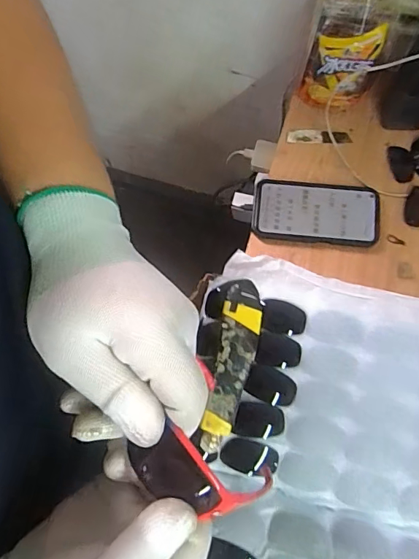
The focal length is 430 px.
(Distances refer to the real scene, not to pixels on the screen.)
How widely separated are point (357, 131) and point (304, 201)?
14.1 centimetres

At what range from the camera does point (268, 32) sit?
2.112ft

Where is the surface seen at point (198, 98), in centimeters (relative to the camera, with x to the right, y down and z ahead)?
(-2.1, -36.2, 85.8)

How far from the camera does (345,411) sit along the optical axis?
428 millimetres

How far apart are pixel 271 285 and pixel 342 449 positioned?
0.17m

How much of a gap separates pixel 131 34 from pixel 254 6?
0.25m

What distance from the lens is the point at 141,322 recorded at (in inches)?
7.84

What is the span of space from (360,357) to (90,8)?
27.08 inches

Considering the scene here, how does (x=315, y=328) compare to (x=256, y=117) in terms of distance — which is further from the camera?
(x=256, y=117)

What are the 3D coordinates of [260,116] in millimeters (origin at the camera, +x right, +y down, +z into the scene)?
(99, -317, 835)

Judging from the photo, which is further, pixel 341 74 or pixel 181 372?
pixel 341 74

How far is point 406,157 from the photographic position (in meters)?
0.61

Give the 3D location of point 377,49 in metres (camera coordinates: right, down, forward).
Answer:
(0.197, -0.269, 0.503)

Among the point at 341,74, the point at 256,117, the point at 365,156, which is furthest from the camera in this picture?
the point at 256,117

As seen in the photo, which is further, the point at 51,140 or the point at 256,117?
the point at 256,117

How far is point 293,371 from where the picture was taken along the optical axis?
16.96 inches

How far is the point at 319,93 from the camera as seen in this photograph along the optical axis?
0.58 meters

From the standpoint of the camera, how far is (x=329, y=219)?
1.859 ft

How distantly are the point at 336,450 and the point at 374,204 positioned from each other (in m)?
0.32

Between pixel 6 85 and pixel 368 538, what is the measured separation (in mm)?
463

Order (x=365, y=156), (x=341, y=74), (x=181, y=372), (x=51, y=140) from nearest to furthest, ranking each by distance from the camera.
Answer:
(x=181, y=372), (x=51, y=140), (x=341, y=74), (x=365, y=156)

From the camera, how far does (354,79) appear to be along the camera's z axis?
1.837 ft

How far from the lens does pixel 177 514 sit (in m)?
0.20
